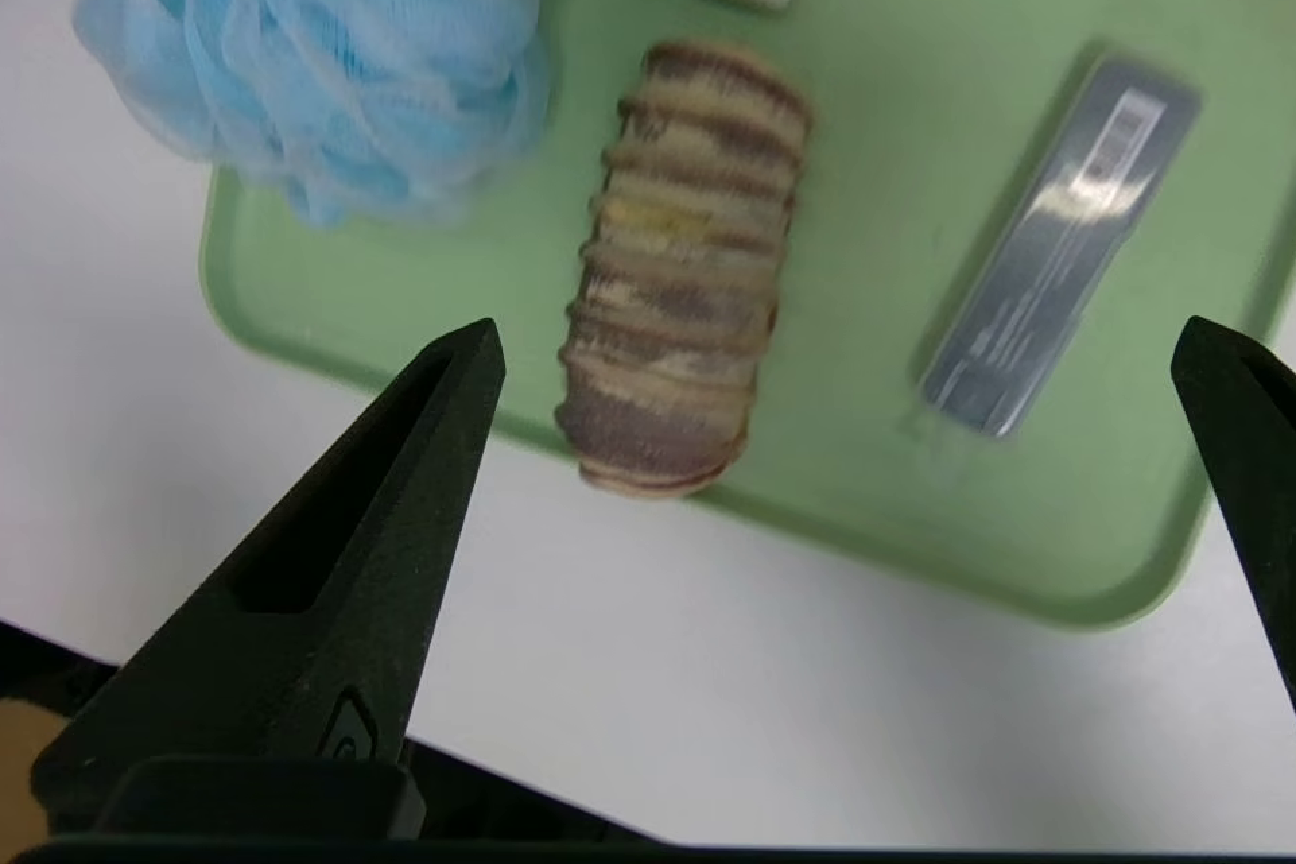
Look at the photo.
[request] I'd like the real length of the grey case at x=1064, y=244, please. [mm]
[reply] It measures roughly 126 mm.
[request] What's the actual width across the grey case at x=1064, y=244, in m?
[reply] The grey case at x=1064, y=244: about 0.034 m.
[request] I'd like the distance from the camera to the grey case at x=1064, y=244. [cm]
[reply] It's roughly 27.7 cm from the lens.
